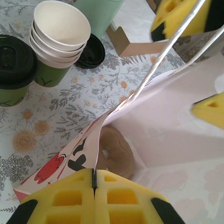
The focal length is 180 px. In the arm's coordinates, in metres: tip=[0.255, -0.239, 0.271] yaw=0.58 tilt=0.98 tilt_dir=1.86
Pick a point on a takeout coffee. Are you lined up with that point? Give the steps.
Takeout coffee: at (3, 70)
Going straight down, the gripper lands at: (34, 196)
Offset right in the image ≈ -0.072 m
Offset up in the image ≈ 0.145 m
Image right, in the arm's axes = (cos(yaw), sin(yaw)) = (cos(0.58), sin(0.58)) = (0.836, 0.548)
Image up, in the arm's axes = (-sin(yaw), cos(yaw)) = (-0.548, 0.836)
Move = offset right * image right + offset up * image up = -0.072 * (0.836, 0.548) + 0.145 * (-0.548, 0.836) = (-0.140, 0.082) m
New position = tip + move = (0.255, -0.239) + (-0.140, 0.082) = (0.115, -0.157) m
Length of the move = sqrt((-0.140)^2 + 0.082^2) = 0.162 m
Lined up (within 0.02 m)? 0.162 >= 0.02, so no
